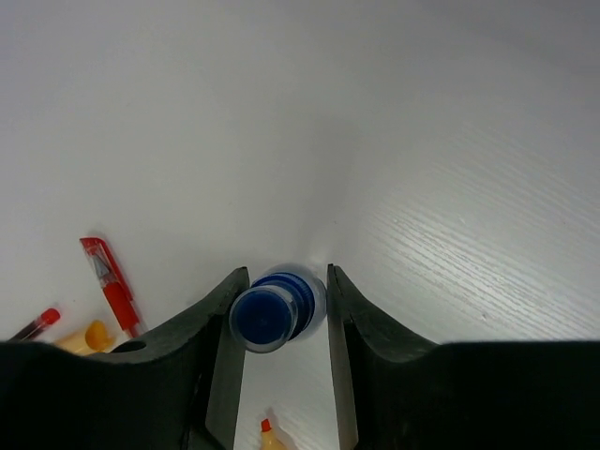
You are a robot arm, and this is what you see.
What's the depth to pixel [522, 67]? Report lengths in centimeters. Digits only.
23.0
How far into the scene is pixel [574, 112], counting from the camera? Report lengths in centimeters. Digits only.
22.3
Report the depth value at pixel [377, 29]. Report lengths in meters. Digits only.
0.243
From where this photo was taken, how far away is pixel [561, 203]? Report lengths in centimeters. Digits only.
21.6
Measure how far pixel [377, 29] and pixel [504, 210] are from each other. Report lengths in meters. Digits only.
0.142
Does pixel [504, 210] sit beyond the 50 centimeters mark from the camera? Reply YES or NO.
NO.
